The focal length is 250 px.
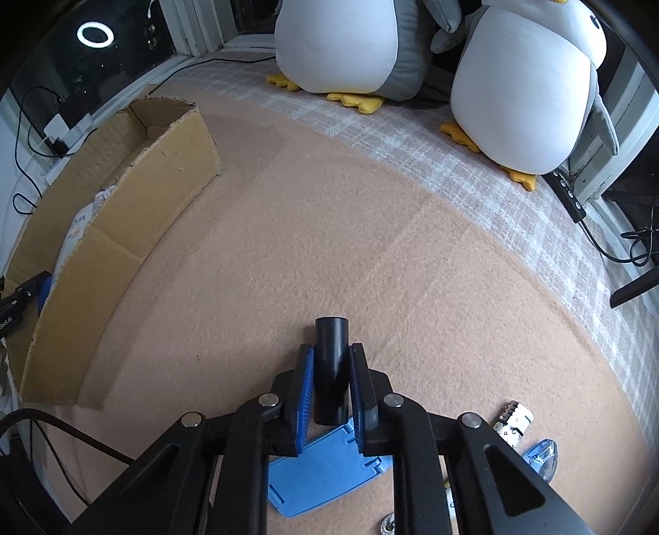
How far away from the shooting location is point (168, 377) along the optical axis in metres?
0.125

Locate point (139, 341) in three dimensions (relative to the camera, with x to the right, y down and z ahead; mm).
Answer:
(-129, 37, 133)

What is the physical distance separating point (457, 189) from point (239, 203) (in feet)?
0.533

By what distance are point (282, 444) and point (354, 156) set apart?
0.187 metres

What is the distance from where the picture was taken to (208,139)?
0.143m

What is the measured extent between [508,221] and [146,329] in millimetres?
274

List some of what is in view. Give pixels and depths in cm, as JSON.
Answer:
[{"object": "black tube", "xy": [330, 371], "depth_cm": 11.0}, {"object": "blue plate", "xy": [325, 478], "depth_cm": 10.3}, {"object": "box", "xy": [124, 231], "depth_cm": 11.9}, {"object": "tan mat", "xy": [330, 247], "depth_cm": 15.0}]

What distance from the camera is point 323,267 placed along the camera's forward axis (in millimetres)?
146

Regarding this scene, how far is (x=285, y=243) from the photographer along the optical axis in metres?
0.152

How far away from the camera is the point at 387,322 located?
0.134 meters

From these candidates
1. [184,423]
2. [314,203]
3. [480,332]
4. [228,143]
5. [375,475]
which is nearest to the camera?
[184,423]

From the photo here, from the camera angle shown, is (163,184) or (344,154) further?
(344,154)

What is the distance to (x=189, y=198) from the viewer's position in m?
0.161

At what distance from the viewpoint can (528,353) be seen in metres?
0.123

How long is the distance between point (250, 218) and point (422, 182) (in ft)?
0.415

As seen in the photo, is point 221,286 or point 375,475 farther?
point 221,286

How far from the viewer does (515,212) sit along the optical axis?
16.0 centimetres

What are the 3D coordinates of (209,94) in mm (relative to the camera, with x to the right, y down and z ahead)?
(-164, -259, 240)
